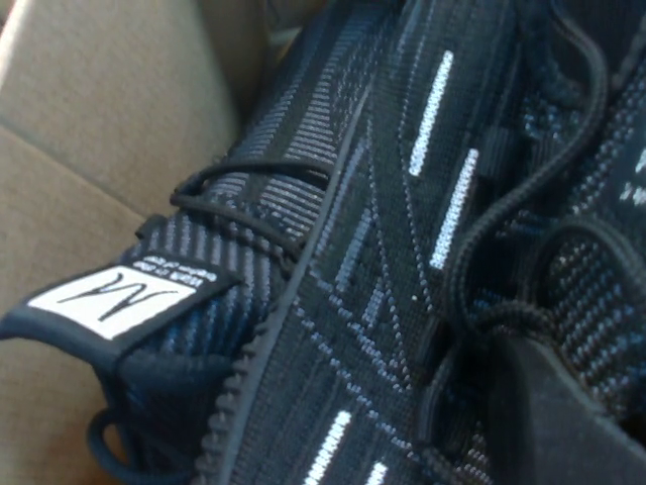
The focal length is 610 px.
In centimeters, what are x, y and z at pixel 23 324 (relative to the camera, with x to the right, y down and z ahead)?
(-6.9, 1.6, 14.4)

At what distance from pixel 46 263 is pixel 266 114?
0.289 ft

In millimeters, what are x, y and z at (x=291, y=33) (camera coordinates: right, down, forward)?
(-14, -111, 307)

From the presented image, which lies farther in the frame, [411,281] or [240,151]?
[240,151]

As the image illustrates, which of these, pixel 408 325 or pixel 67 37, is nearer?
pixel 408 325

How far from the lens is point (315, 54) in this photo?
225 mm

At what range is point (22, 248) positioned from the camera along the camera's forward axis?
181 millimetres

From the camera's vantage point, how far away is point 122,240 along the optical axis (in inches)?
8.57

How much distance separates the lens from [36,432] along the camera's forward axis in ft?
0.616

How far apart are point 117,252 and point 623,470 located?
0.602ft

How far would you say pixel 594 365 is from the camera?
98mm

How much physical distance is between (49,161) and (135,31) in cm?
6.2

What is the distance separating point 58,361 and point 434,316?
0.423ft

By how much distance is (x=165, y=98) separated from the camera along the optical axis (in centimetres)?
23.6

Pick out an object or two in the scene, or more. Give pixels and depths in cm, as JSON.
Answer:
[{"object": "white tongue tag", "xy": [112, 299], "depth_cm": 14.8}]

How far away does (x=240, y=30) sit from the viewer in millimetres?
280

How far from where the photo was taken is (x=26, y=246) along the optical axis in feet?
0.600

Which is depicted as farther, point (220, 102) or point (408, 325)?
point (220, 102)
